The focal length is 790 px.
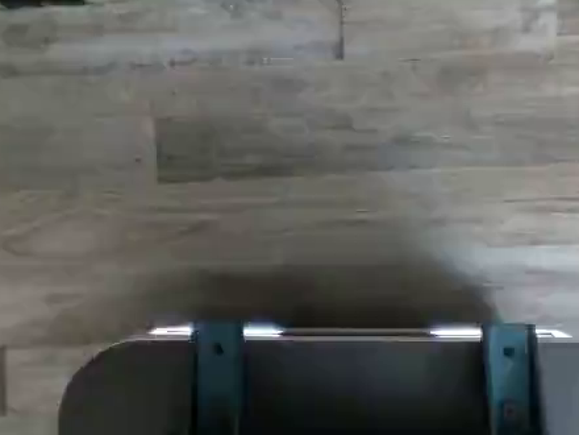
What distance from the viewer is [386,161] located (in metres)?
0.983

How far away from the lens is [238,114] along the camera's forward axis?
3.257 ft

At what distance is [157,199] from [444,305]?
38.0 cm

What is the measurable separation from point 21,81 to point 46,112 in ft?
0.166

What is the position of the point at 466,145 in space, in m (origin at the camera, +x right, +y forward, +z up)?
(0.219, 0.979, 0.089)

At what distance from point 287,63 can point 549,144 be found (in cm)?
33.9

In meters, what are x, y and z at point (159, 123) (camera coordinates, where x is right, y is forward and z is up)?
(-0.162, 0.998, 0.118)

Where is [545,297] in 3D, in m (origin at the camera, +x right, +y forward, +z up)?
(0.315, 0.971, -0.098)

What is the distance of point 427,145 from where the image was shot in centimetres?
98.1

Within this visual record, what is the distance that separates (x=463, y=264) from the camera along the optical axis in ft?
3.201

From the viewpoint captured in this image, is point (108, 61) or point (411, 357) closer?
point (411, 357)

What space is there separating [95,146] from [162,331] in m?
0.391

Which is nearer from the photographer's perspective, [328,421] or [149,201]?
[328,421]

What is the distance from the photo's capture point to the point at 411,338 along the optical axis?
0.643 meters

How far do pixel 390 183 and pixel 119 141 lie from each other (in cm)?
34.3

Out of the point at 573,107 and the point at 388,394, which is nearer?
the point at 388,394

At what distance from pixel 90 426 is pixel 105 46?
1.718 ft

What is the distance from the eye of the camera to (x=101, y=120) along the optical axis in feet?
3.285

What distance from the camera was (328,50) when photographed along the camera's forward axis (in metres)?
0.989

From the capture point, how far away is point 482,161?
978 mm

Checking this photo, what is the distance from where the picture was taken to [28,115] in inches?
39.60
